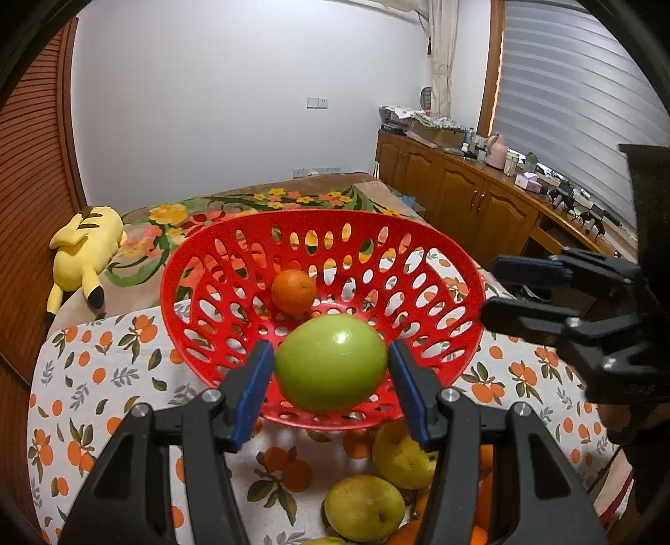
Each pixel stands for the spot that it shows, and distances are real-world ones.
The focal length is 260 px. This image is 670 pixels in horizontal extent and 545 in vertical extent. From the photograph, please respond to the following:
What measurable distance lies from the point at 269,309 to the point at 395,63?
2403mm

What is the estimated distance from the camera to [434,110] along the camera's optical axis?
1.623 meters

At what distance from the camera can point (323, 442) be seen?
6.98 inches

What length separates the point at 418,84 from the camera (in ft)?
5.902

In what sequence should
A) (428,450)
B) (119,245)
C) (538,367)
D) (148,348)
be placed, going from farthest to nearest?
(119,245) → (538,367) → (148,348) → (428,450)

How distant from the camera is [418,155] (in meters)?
1.677

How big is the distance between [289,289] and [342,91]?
6.841 feet

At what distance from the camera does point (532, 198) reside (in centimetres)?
97.6

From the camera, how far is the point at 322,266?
0.973 ft

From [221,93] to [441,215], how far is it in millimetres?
1796

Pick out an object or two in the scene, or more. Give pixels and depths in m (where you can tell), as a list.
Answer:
- orange-print cloth (104,369)
- green apple (330,362): 0.104 m
- yellow plush toy (85,247)

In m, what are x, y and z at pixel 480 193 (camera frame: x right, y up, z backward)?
(0.872, 0.504, -1.278)

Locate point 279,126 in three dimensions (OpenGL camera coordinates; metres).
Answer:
(-0.415, 1.170, -1.704)

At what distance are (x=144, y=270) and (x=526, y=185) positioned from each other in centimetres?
179.1

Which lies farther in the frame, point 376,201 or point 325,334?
point 376,201

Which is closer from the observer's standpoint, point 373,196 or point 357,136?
point 373,196

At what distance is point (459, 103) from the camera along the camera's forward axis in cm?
155.2

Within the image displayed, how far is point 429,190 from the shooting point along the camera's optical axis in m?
1.680
